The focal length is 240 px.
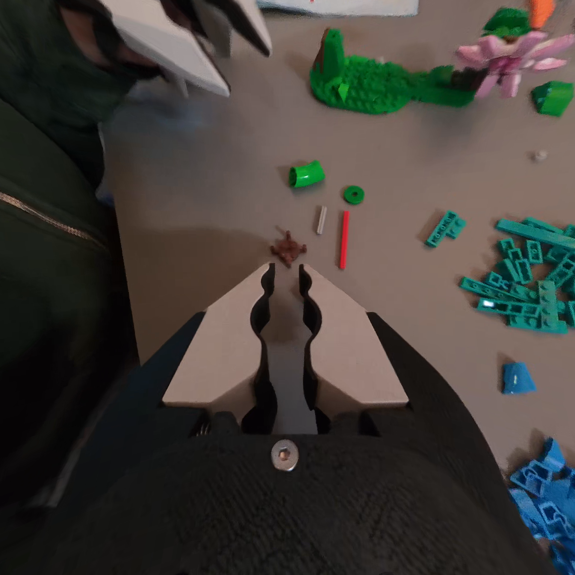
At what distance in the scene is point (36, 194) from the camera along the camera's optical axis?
0.188 m

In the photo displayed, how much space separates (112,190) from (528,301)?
33.7 cm

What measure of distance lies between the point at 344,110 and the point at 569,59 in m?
0.205

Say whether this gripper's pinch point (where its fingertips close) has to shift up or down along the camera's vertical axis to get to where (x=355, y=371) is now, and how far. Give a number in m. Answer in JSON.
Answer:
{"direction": "down", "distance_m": 0.039}

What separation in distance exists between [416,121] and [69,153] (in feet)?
1.132

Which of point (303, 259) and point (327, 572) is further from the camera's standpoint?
point (303, 259)

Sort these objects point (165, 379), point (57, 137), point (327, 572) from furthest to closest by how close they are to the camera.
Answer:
1. point (57, 137)
2. point (165, 379)
3. point (327, 572)

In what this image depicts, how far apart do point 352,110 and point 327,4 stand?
158mm

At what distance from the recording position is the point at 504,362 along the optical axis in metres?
0.152

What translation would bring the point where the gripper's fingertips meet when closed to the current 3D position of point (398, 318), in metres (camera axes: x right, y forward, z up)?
(0.076, 0.012, -0.035)

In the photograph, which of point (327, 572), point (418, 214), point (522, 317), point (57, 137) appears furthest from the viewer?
point (57, 137)

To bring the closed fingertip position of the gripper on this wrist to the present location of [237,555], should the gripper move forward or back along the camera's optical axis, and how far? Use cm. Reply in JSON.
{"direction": "back", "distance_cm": 11.5}

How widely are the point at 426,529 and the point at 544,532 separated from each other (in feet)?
0.523

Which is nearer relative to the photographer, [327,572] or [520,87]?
[327,572]

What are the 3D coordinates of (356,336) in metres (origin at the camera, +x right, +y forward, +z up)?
(0.024, 0.084, -0.017)

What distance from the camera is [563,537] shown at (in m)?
0.122

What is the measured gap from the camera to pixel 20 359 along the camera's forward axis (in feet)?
0.586

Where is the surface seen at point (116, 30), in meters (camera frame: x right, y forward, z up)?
(-0.092, 0.130, 0.138)

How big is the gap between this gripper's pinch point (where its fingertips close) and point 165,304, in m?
0.101

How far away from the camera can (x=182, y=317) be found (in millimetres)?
179

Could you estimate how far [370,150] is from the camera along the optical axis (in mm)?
208

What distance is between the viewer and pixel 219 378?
0.231ft

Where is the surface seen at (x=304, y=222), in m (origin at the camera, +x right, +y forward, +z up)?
(0.014, 0.193, 0.052)

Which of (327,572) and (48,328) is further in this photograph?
(48,328)

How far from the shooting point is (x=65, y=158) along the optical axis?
0.221 m

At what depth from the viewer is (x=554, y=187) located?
18.3 cm

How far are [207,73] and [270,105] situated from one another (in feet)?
0.402
